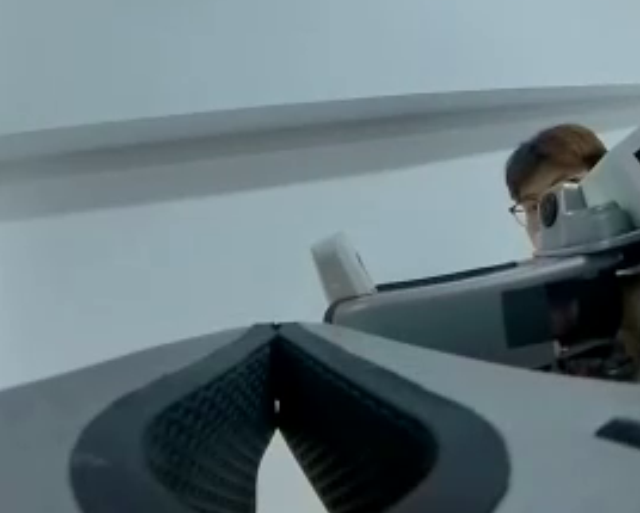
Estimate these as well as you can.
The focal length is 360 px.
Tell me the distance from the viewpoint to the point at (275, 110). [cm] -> Maybe 78.8 cm.
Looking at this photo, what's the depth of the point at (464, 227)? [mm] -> The camera is 1080 mm from the point at (464, 227).
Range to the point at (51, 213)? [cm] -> It's 71.9 cm away.
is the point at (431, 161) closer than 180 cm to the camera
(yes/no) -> Yes.
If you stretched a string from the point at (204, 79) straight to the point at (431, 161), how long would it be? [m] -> About 0.712 m, straight-line.
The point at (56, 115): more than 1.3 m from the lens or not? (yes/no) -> No.
